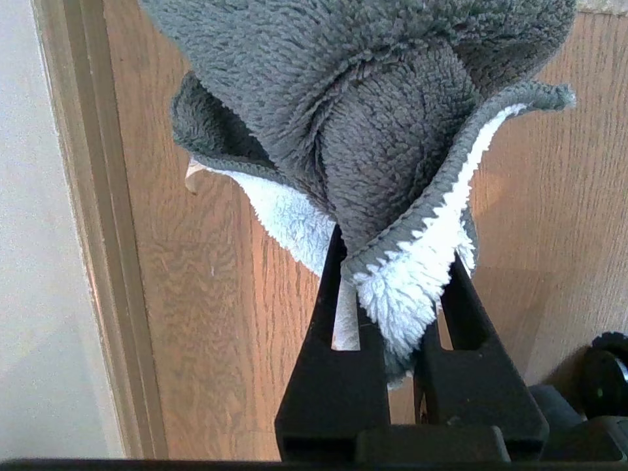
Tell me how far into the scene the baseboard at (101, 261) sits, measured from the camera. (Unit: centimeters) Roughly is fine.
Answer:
Its depth is about 46 cm.
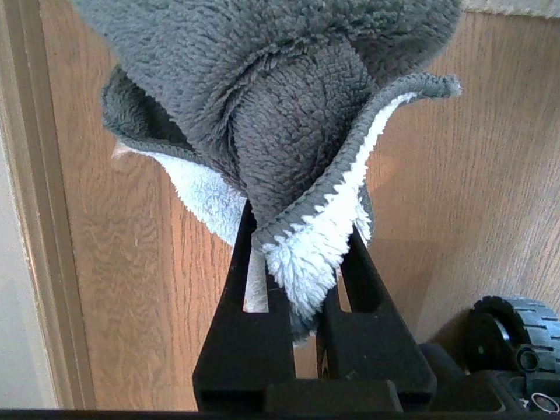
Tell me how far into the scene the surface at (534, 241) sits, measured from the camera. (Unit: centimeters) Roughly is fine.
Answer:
Its depth is about 53 cm.
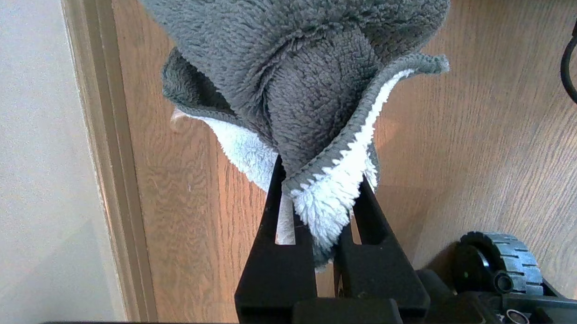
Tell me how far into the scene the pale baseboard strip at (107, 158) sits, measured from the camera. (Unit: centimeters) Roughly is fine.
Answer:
Its depth is about 43 cm.
